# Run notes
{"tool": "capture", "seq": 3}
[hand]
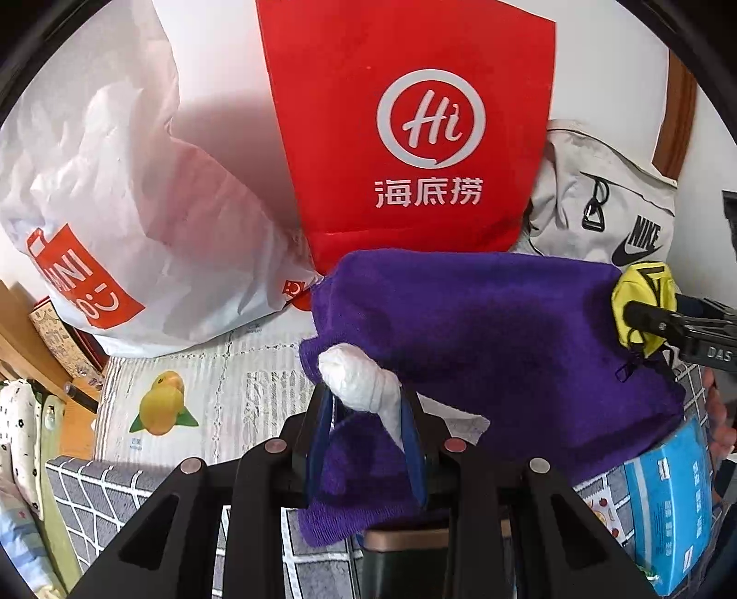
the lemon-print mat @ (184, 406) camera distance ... 20.6 centimeters
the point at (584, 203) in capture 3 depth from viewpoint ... 22.6 centimeters
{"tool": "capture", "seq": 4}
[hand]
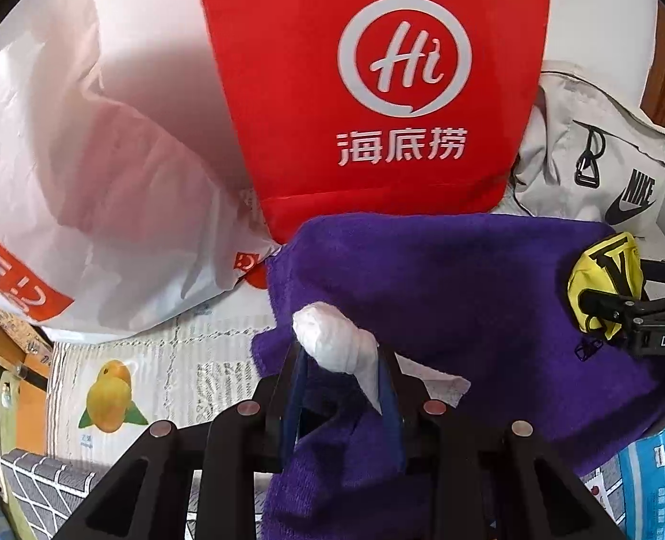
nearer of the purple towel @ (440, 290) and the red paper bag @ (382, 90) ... the red paper bag
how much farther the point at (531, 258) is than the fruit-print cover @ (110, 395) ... 4.5 centimeters
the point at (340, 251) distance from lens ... 21.0 centimeters
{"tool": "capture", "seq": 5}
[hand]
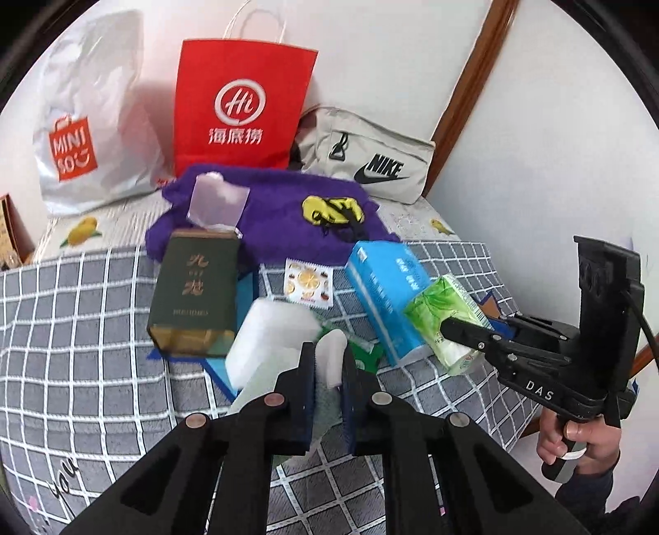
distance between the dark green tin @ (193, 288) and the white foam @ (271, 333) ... 9.3 centimeters
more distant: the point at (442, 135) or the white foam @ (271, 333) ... the point at (442, 135)
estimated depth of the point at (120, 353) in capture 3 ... 22.0 centimeters
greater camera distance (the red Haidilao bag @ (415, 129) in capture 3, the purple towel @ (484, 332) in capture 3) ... the purple towel
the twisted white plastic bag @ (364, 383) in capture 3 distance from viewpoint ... 11.7 centimeters
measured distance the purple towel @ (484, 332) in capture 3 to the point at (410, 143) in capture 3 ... 16.4 centimeters
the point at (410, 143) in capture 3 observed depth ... 18.2 centimeters
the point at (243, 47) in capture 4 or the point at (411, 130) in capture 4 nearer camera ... the point at (243, 47) in capture 4
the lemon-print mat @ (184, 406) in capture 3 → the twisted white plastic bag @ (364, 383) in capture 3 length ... 18.8 centimeters
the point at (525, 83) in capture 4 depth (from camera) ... 14.8 centimeters
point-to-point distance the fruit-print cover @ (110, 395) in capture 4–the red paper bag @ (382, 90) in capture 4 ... 30.5 centimeters
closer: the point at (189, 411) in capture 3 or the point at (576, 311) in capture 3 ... the point at (189, 411) in capture 3
